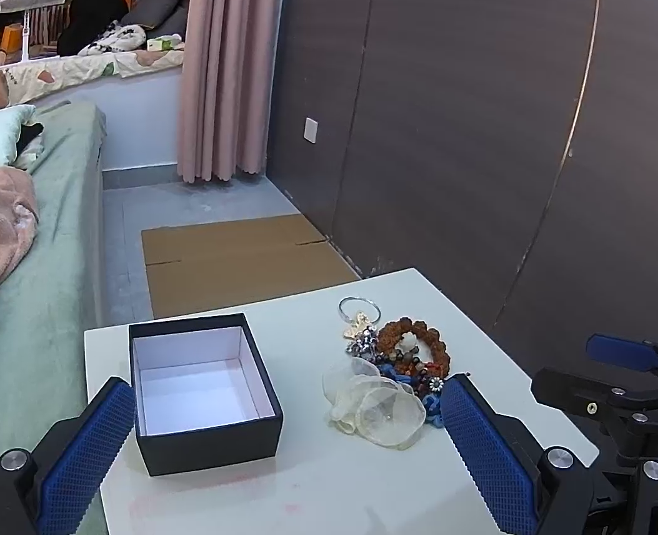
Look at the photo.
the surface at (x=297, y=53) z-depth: 148 centimetres.
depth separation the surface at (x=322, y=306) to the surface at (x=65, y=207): 11 centimetres.
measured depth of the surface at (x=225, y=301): 111 centimetres.
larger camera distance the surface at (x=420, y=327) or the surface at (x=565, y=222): The surface at (x=565, y=222).
